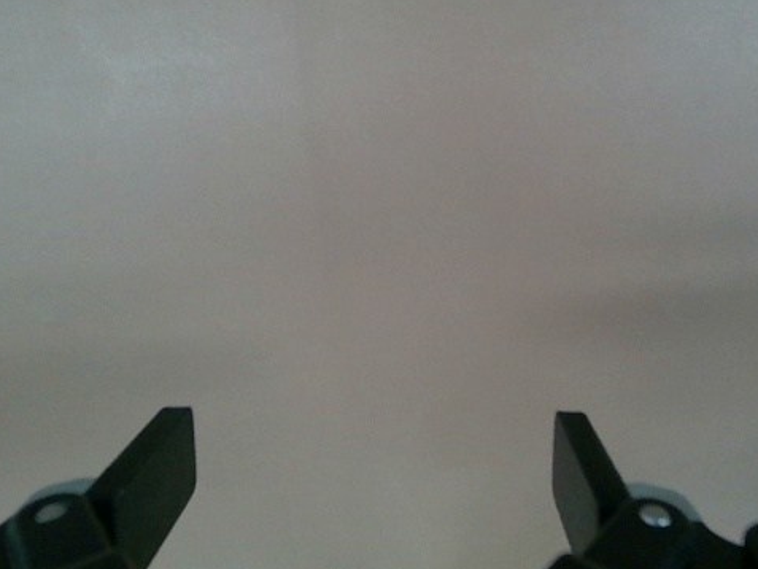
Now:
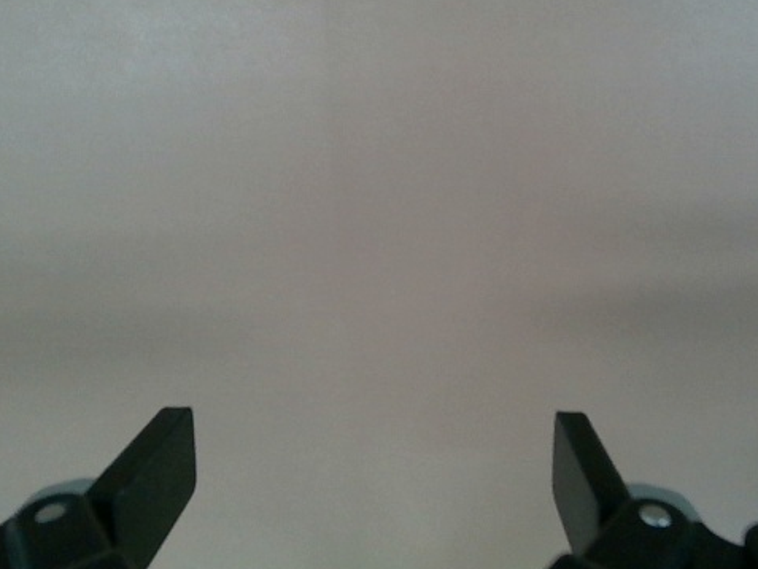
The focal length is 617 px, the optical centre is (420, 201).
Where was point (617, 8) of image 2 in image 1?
[582, 23]
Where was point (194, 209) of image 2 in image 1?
[182, 243]
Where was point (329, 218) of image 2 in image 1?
[315, 244]
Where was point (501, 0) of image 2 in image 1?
[468, 22]
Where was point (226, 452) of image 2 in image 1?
[227, 481]
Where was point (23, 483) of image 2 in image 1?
hidden
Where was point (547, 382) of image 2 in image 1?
[540, 394]
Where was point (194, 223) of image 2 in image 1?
[183, 257]
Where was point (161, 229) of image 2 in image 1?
[151, 265]
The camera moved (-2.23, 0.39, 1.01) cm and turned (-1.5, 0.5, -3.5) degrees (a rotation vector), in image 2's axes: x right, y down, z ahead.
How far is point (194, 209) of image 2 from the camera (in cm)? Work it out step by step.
In image 1: (182, 243)
Lens distortion: small
Corrected for the turn = (182, 243) rotated by (1.5, -0.5, 3.5) degrees = (174, 212)
Parallax in x = 174 − 194 = -20 px
Pixels from centre = 174 − 420 = -246 px
Depth = (focal length × move right − pixels from centre × move ahead) ÷ parallax = (617 × (-2.23) − (-246) × 1.01) ÷ (-20) = (-1375.91 − (-248.46)) ÷ (-20) = -1127.45 ÷ (-20) = 56.4 cm
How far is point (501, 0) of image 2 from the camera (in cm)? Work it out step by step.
In image 1: (468, 22)
Lens distortion: small
Corrected for the turn = (468, 22) rotated by (1.5, -0.5, 3.5) degrees = (474, 8)
Parallax in x = 474 − 501 = -27 px
Pixels from centre = 474 − 420 = 54 px
Depth = (focal length × move right − pixels from centre × move ahead) ÷ parallax = (617 × (-2.23) − 54 × 1.01) ÷ (-27) = (-1375.91 − 54.54) ÷ (-27) = -1430.45 ÷ (-27) = 53.0 cm
